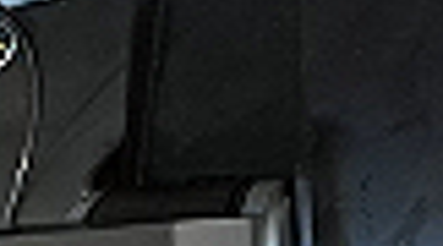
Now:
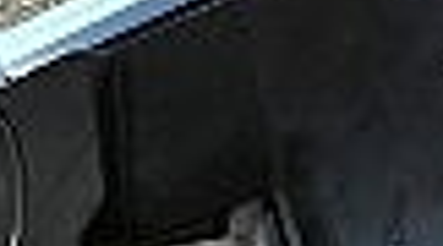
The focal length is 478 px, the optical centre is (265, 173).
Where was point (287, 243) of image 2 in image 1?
[297, 229]
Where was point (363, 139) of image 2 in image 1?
[398, 141]
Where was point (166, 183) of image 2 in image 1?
[188, 136]
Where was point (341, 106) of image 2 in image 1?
[383, 101]
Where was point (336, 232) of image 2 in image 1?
[348, 227]
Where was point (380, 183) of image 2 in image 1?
[404, 189]
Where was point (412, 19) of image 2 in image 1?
out of view
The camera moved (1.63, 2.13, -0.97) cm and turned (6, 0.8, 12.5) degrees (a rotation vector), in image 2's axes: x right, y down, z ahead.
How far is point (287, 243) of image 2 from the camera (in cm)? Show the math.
Same point in image 1: (297, 229)
Lens distortion: small
With the camera's turn undone = (297, 229) rotated by (-6, -0.8, -12.5) degrees = (308, 272)
Parallax in y = 272 − 243 = 29 px
Pixels from centre = 272 − 173 = 99 px
Depth = (focal length × move down − pixels from centre × move ahead) / parallax = (478 × 2.13 − 99 × (-0.97)) / 29 = (1018.14 − (-96.03)) / 29 = 1114.17 / 29 = 38.4 cm
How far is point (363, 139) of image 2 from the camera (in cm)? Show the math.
Same point in image 1: (398, 141)
Lens distortion: small
With the camera's turn undone = (398, 141) rotated by (-6, -0.8, -12.5) degrees = (386, 164)
Parallax in y = 164 − 139 = 25 px
Pixels from centre = 164 − 173 = -9 px
Depth = (focal length × move down − pixels from centre × move ahead) / parallax = (478 × 2.13 − (-9) × (-0.97)) / 25 = (1018.14 − 8.73) / 25 = 1009.41 / 25 = 40.4 cm
